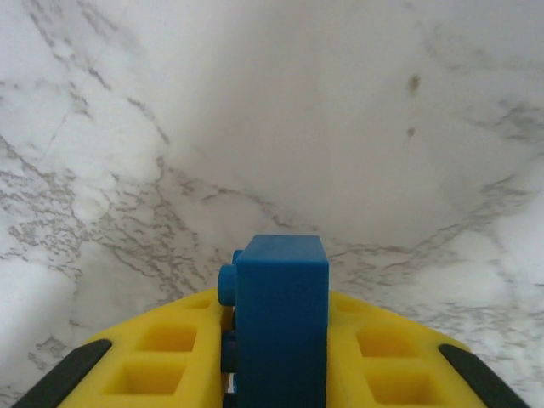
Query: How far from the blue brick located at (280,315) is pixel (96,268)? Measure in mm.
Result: 73 millimetres
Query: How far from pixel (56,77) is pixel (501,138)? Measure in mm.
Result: 154 millimetres
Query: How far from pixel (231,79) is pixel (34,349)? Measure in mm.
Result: 112 millimetres
